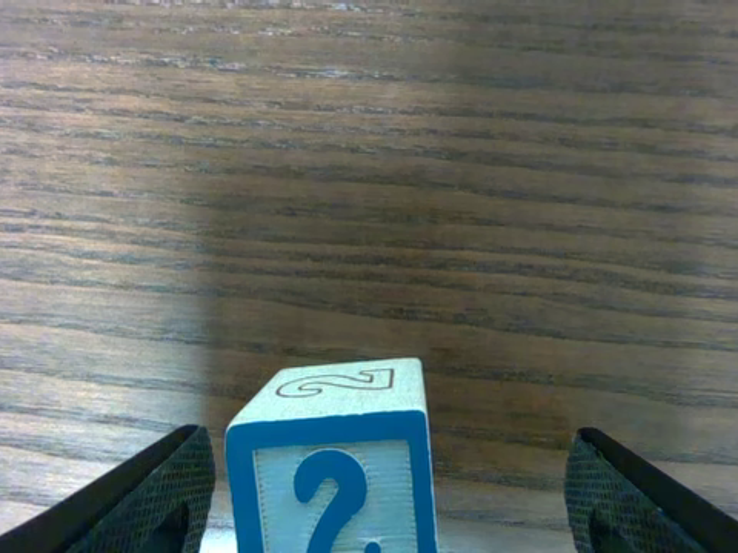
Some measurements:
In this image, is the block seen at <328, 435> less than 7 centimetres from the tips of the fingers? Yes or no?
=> Yes.
